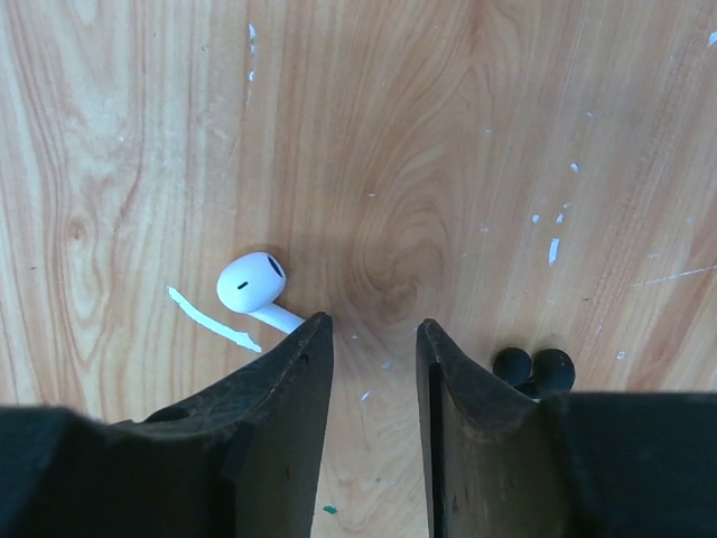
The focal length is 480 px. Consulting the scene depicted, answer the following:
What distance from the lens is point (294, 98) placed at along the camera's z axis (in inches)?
4.80

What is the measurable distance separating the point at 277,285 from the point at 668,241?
124 mm

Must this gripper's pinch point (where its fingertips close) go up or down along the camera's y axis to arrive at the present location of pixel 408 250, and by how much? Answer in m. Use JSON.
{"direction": "up", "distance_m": 0.023}

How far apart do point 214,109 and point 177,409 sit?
0.248 feet

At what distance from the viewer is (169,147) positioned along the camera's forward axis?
126mm

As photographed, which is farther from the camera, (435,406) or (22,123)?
(22,123)

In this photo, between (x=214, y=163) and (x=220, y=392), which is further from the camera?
(x=214, y=163)

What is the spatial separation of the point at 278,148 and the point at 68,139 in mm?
51

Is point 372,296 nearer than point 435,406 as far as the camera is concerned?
No

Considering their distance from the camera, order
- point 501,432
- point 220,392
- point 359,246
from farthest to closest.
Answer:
1. point 359,246
2. point 220,392
3. point 501,432

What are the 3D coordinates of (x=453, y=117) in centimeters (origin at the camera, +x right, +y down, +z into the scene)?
(2.5, -4.0, 12.6)

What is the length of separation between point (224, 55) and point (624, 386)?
0.566 ft

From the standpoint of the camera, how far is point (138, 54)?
116mm

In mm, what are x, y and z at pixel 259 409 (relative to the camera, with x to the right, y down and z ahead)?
(-16, 23, 79)

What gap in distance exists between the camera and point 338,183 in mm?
133

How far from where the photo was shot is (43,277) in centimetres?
14.0

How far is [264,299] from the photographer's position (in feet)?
0.47

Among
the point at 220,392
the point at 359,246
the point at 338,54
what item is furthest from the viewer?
the point at 359,246

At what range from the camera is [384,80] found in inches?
4.77

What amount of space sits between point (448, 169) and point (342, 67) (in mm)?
39

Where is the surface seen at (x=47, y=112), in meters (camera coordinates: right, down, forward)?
(-0.075, -0.038, 0.121)

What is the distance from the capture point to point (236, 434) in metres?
0.07

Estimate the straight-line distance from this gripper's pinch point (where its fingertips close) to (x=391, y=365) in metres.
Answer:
0.02

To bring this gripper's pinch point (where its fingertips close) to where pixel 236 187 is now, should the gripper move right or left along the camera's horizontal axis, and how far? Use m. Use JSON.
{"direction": "left", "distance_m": 0.037}

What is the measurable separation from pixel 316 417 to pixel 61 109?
0.322 ft

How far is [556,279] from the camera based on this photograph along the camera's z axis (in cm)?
15.1

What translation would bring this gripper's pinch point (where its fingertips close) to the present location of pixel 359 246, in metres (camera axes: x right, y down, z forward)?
(-0.004, -0.024, -0.008)
